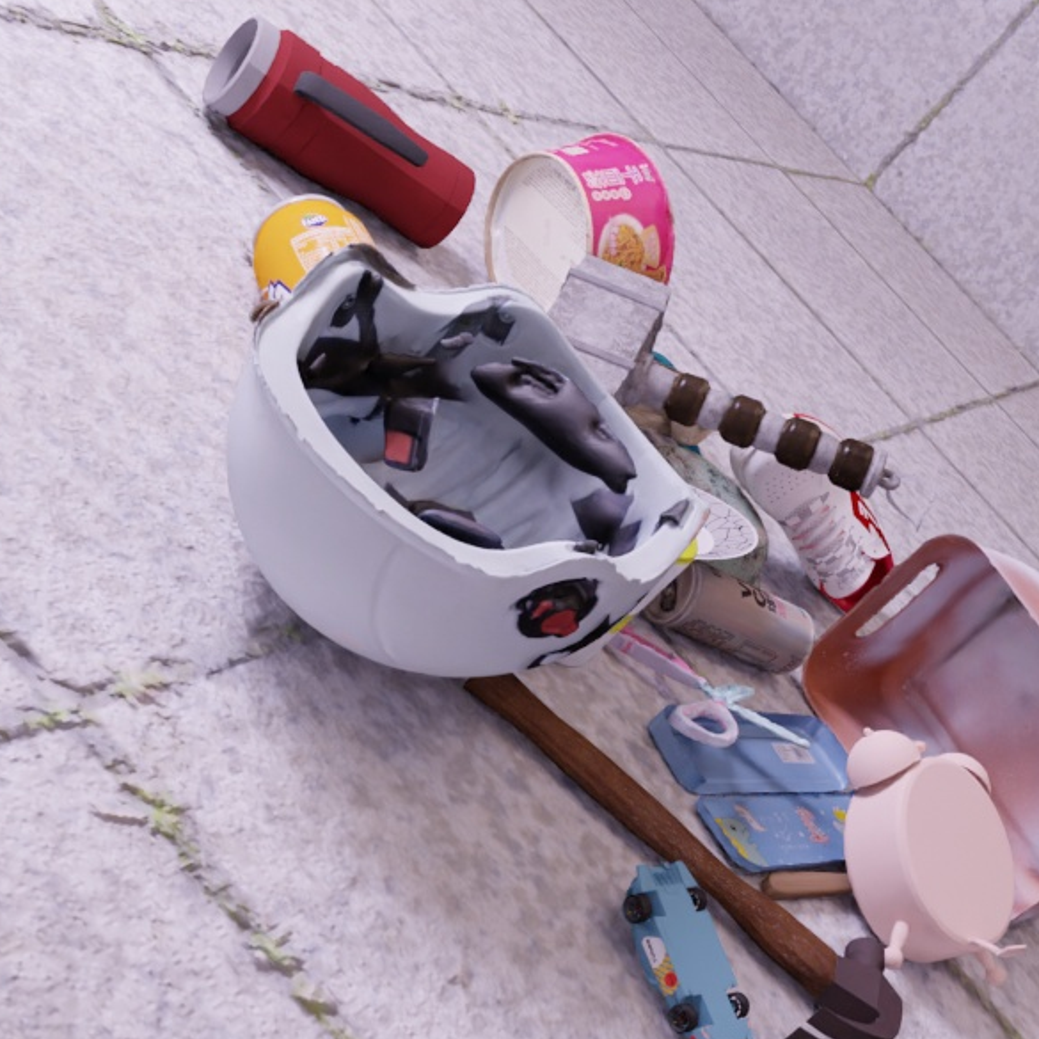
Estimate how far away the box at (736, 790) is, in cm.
109.3
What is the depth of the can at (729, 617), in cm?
118.3
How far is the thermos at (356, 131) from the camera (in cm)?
123.2
